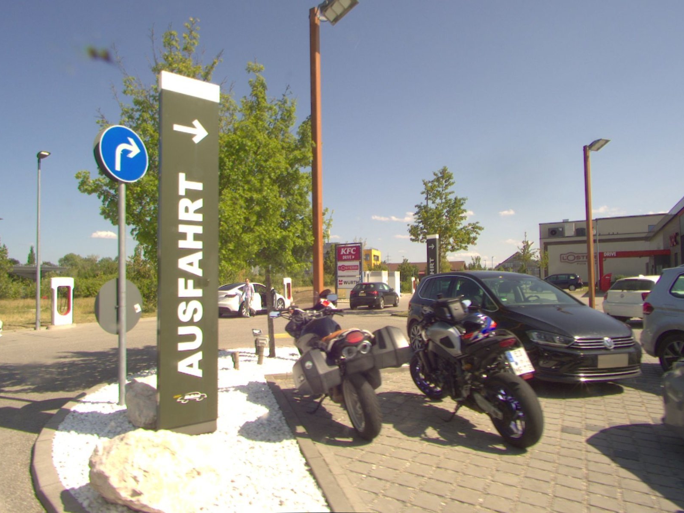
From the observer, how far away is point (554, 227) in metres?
65.9

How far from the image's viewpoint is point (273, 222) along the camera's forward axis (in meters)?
6.45

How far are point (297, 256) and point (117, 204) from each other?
3.10m

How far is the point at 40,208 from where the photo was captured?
14.8 metres

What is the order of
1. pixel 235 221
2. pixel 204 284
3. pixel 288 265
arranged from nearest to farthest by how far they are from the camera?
1. pixel 204 284
2. pixel 235 221
3. pixel 288 265

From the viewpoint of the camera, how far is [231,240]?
18.0ft

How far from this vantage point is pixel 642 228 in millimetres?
60550

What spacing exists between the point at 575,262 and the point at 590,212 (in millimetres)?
52126

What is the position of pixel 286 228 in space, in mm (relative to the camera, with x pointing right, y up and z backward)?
(-992, 481, -7467)

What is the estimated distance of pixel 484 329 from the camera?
395cm

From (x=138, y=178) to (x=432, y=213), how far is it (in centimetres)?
1498

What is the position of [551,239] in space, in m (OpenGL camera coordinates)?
(30.68, 2.35, -62.84)

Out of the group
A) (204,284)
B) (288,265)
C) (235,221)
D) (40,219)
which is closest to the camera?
(204,284)

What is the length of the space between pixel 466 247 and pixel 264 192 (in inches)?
583

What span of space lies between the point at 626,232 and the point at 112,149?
71.4 metres

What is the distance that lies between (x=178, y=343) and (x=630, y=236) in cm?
6472

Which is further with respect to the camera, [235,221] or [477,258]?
[477,258]

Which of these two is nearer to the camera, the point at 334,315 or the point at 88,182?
the point at 334,315

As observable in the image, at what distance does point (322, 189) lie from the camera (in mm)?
7222

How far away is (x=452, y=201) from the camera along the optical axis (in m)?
18.4

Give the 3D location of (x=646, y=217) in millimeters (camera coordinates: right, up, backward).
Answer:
(42499, 5252, -60357)

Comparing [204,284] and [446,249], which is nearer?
[204,284]

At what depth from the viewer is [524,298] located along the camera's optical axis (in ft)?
25.4
